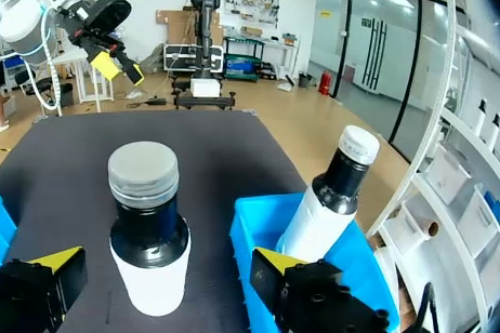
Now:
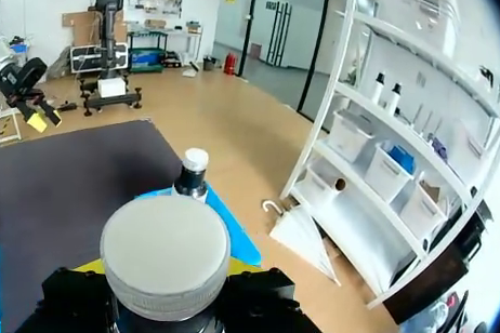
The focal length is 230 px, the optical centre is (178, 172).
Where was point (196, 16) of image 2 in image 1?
[292, 29]
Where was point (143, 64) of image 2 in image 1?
[238, 71]
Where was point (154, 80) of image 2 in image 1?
[248, 89]
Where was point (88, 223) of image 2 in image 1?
hidden
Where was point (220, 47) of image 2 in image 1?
[315, 65]
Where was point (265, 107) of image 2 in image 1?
hidden
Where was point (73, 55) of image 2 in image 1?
[166, 52]
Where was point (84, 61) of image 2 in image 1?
[178, 59]
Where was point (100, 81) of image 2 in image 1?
[193, 80]
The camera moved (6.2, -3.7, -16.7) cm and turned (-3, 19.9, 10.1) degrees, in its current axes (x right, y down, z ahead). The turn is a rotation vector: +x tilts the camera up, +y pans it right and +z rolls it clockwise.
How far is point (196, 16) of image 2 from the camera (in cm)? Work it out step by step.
In image 1: (292, 29)
Lens distortion: too large to triangulate
Depth ≈ 395.3 cm
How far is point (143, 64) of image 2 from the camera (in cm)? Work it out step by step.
In image 1: (238, 71)
Lens distortion: too large to triangulate
Depth ≈ 376.9 cm
